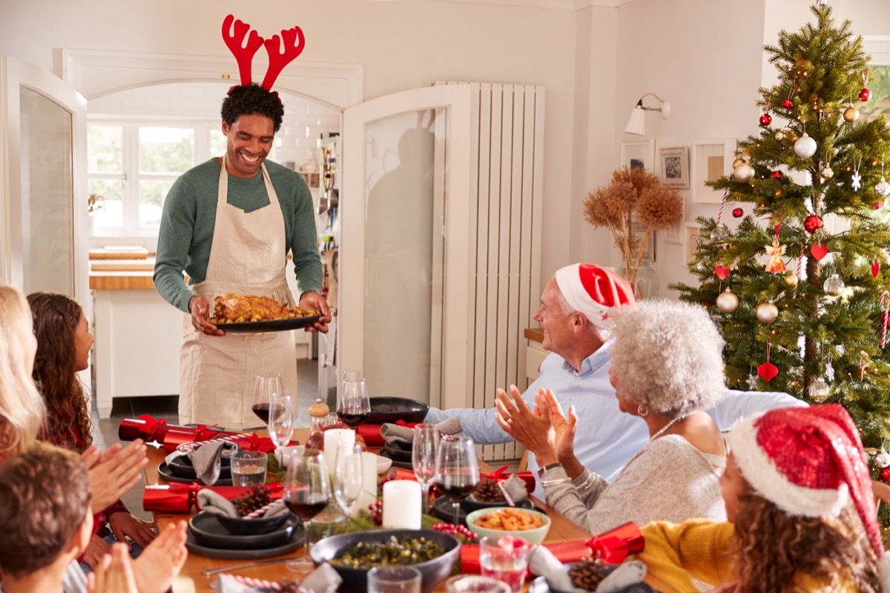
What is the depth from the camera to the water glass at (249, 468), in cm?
228.3
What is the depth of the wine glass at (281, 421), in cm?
237.1
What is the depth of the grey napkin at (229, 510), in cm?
201.8
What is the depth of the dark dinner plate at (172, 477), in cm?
242.8
